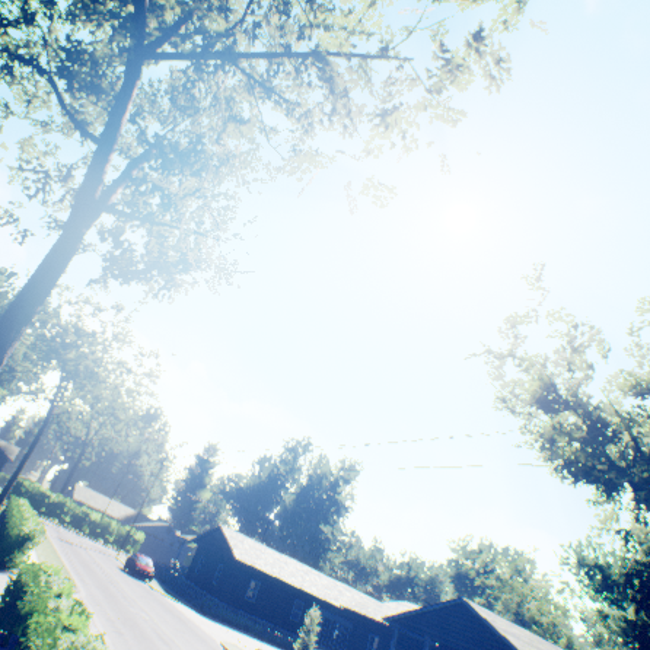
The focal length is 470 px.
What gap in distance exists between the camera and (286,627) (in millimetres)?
45369

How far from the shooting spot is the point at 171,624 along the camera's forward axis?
87.5ft

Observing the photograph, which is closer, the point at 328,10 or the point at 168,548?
the point at 328,10

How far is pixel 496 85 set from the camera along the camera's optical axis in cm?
1321

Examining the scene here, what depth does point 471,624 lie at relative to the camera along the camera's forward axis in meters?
26.7

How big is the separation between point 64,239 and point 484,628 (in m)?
27.0

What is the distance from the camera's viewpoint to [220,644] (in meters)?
27.8

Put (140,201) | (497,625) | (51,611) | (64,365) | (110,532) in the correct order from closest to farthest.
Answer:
(51,611)
(140,201)
(497,625)
(64,365)
(110,532)

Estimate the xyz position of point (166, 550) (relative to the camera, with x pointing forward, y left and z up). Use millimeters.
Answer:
(79610, 26894, -36745)

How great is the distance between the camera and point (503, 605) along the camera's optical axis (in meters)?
81.7

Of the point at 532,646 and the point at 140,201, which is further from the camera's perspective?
the point at 532,646

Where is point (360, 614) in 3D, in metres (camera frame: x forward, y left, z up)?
(38.11, -2.27, -21.30)

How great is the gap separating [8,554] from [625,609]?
1871 inches

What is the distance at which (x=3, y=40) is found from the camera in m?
15.9

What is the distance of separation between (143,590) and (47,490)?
124 ft

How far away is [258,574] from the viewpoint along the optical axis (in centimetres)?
4496

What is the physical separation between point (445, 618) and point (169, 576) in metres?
30.0

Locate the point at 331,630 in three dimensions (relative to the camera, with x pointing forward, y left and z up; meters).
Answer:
(43.67, -0.11, -25.87)

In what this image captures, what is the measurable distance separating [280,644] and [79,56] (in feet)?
144

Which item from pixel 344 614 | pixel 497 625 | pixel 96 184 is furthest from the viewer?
pixel 344 614

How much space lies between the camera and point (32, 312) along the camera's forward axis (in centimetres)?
948

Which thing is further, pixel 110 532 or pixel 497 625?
pixel 110 532

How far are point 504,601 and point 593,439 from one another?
7349 cm
